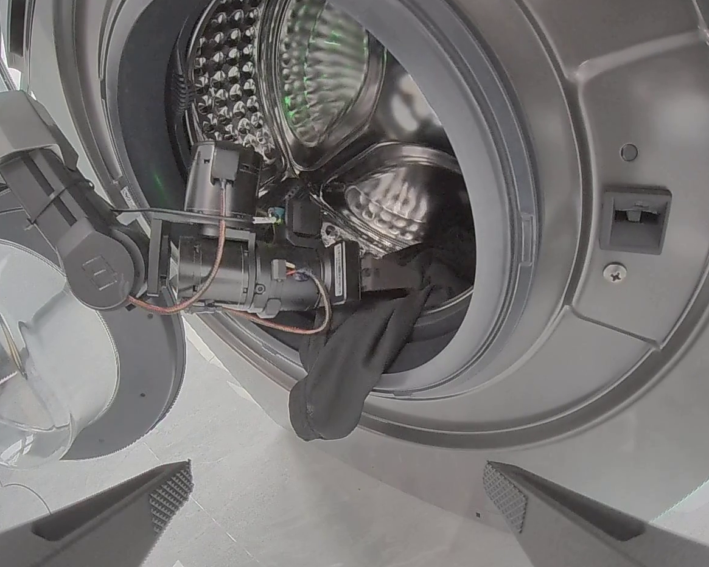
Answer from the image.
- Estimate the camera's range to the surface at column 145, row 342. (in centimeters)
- 32.0 cm
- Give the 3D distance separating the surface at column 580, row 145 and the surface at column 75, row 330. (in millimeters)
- 440 mm
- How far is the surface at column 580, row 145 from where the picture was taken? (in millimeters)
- 81 mm
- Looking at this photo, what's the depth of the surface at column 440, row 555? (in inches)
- 13.5 in
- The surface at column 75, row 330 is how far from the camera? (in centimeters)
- 27.7 cm
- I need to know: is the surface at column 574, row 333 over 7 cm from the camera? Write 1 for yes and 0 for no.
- 1
